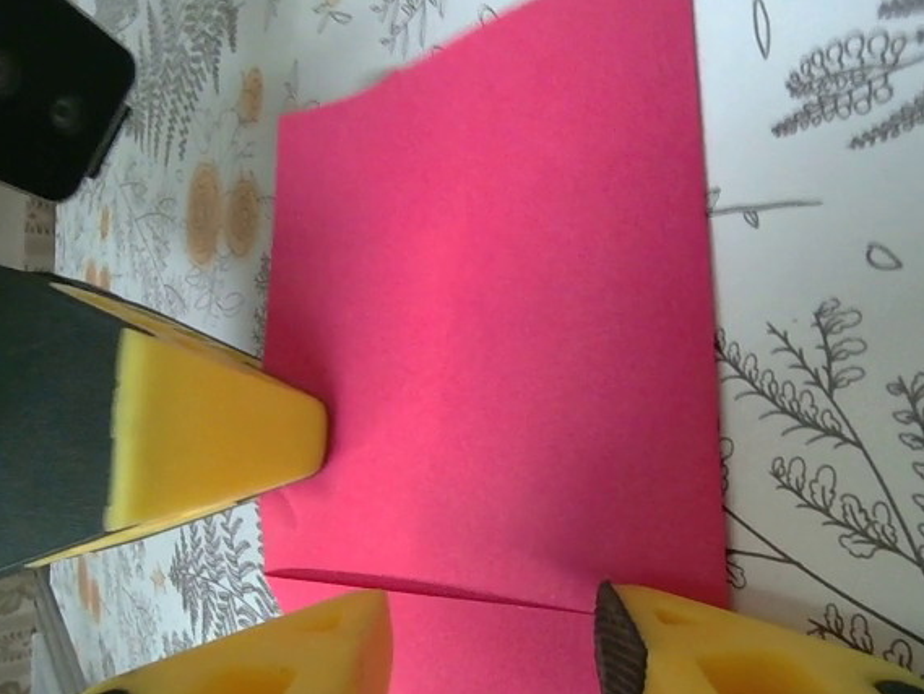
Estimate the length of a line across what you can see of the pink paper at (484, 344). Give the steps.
Physical size: about 10.9 cm
Endpoints: (470, 36), (497, 595)
Apparent size = sqrt((497 - 470)^2 + (595 - 36)^2) = 560 px
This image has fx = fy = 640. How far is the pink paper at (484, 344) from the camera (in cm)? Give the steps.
Depth = focal length * physical size / apparent size = 640 * 10.9 / 560 = 12.5 cm
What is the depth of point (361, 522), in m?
0.145
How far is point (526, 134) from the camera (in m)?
0.114
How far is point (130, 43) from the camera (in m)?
0.328
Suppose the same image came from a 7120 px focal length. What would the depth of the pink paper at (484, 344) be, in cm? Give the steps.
Depth = focal length * physical size / apparent size = 7120 * 10.9 / 560 = 138.6 cm
